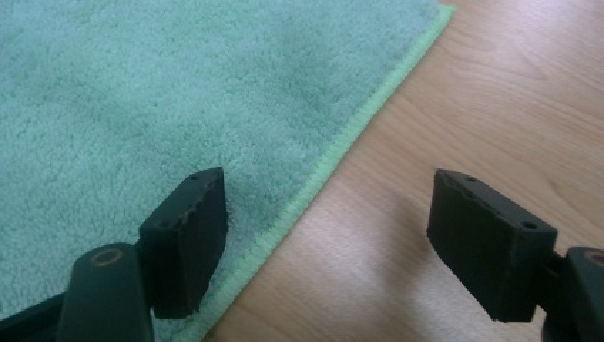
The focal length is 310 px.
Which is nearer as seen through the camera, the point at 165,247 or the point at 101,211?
the point at 165,247

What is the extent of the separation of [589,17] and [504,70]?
63 millimetres

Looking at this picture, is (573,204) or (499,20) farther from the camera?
(499,20)

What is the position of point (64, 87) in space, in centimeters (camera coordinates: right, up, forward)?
(-8.1, 2.9, 10.6)

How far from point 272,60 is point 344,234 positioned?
6.9 cm

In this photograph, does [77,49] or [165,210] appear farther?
[77,49]

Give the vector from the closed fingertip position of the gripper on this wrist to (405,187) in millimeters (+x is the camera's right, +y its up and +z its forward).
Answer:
(30, 0, 2)

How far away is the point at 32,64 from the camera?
110mm

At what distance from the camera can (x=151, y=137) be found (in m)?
0.099

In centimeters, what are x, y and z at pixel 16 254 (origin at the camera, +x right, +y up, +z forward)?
(-7.8, -2.3, 8.5)

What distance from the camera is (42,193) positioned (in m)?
0.091

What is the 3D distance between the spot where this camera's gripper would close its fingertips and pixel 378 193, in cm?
1.9

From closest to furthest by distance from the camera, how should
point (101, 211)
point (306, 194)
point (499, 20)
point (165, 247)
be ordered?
point (165, 247), point (101, 211), point (306, 194), point (499, 20)

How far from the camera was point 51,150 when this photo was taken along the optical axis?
0.096 m

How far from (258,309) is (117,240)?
4.6 centimetres

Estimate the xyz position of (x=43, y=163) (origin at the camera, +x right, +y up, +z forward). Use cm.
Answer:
(-7.9, 0.2, 9.4)

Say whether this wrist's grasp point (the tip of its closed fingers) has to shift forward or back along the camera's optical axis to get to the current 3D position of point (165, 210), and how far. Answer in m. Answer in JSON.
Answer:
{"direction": "back", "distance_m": 0.043}

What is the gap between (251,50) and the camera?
0.391ft

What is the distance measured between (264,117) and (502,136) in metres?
0.097

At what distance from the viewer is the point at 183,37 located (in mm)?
121

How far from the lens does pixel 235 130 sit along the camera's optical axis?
101mm

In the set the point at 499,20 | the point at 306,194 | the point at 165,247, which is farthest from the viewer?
the point at 499,20

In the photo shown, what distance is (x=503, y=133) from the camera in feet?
0.414

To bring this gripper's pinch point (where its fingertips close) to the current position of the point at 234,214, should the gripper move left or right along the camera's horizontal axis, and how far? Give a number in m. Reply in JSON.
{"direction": "left", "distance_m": 0.030}

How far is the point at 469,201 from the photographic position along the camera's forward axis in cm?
7.4

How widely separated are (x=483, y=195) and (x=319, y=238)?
2.05 inches
